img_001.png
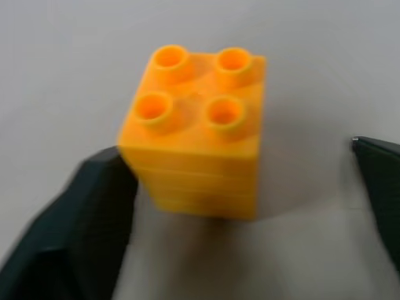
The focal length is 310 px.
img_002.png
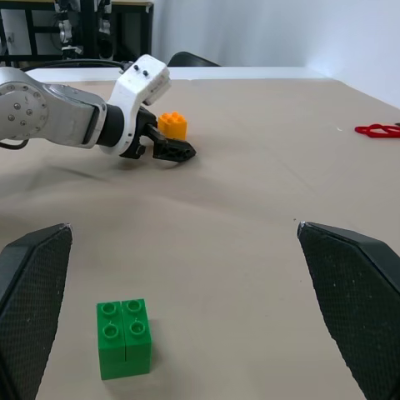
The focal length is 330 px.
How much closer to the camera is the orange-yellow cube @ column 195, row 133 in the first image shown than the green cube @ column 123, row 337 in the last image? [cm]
11.9 centimeters

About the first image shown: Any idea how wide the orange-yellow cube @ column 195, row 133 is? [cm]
3.1 centimeters

